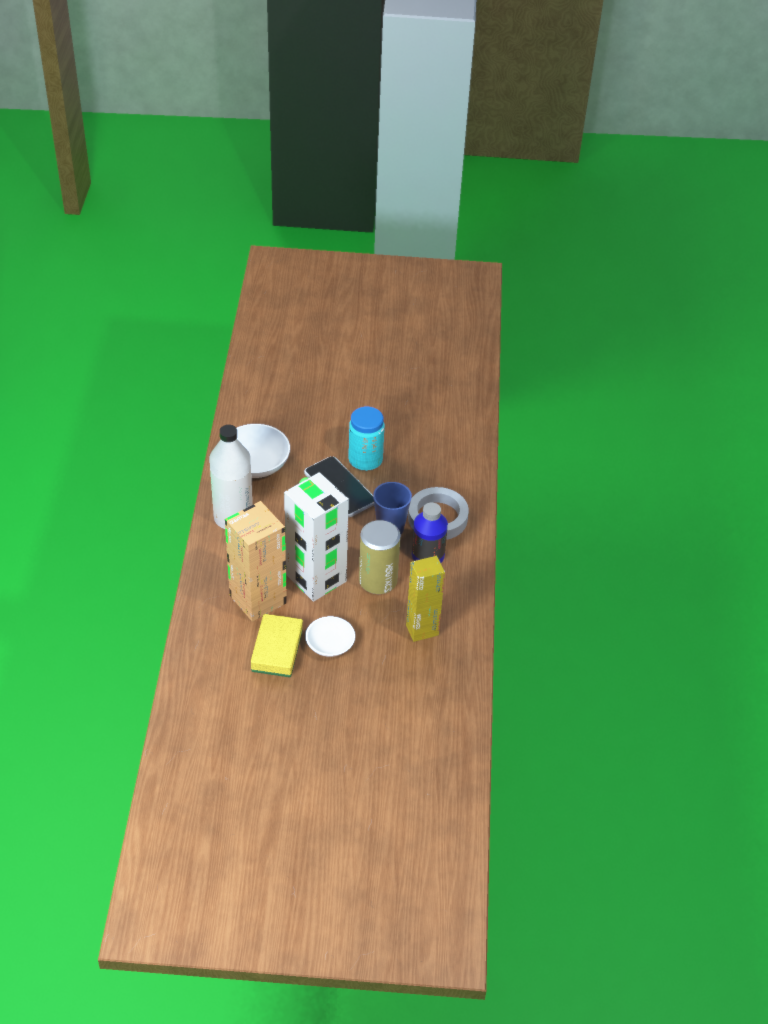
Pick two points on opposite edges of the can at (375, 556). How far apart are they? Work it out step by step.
Real size ≈ 6.3 cm
Endpoints: (360, 556), (398, 557)
Size in pixels = √((398 − 360)² + (557 − 556)²) = 38 px
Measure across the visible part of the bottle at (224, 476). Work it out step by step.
Real size ≈ 6.6 cm
Endpoints: (211, 477), (250, 475)
Size in pixels = √((250 − 211)² + (477 − 475)²) = 39 px
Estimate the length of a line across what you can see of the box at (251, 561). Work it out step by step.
Real size ≈ 9.5 cm
Endpoints: (228, 563), (285, 559)
Size in pixels = √((285 − 228)² + (563 − 559)²) = 57 px
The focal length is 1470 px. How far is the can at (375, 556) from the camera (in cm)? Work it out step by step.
Distance from the camera = focal length × real size / size in pixels = 1470 × 6.3 / 38 = 243.7 cm
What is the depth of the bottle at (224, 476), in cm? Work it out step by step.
Distance from the camera = focal length × real size / size in pixels = 1470 × 6.6 / 39 = 248.8 cm
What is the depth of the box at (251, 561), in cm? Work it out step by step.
Distance from the camera = focal length × real size / size in pixels = 1470 × 9.5 / 57 = 245.0 cm
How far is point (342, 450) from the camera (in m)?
2.723
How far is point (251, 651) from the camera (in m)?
2.398
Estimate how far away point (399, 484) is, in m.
2.551
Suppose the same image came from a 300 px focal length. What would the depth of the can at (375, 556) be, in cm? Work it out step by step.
Distance from the camera = focal length × real size / size in pixels = 300 × 6.3 / 38 = 49.7 cm
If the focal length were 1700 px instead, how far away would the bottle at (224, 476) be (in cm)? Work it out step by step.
Distance from the camera = focal length × real size / size in pixels = 1700 × 6.6 / 39 = 287.7 cm
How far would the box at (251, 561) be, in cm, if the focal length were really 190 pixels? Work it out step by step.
Distance from the camera = focal length × real size / size in pixels = 190 × 9.5 / 57 = 31.7 cm
